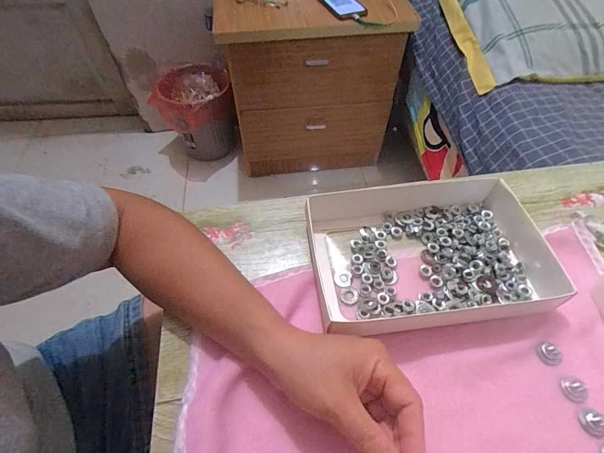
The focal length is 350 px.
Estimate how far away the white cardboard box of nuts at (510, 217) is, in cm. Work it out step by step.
Endpoints: (312, 268), (545, 239)
True span ≈ 22.4 cm
Span in the image = √((545 - 312)² + (268 - 239)²) = 235 px
Distance from the camera = focal length × true span / span in the image = 350 × 22.4 / 235 = 33.4 cm
